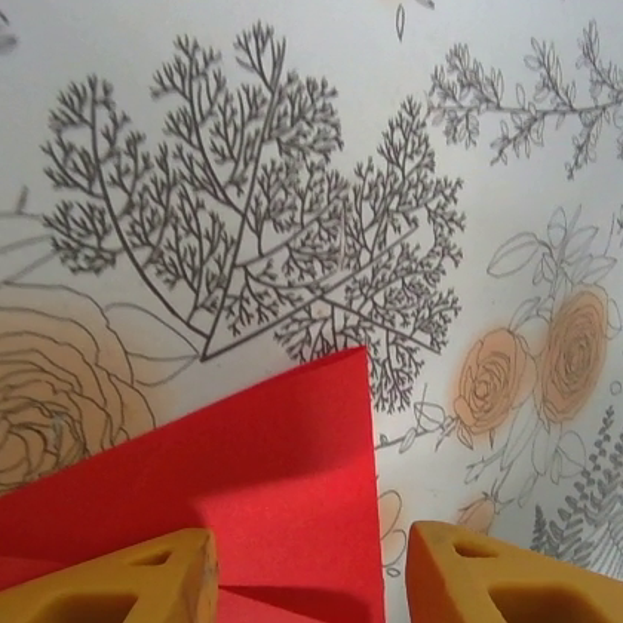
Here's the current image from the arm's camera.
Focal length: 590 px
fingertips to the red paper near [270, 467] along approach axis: 9 mm
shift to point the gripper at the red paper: left 7 mm and up 10 mm
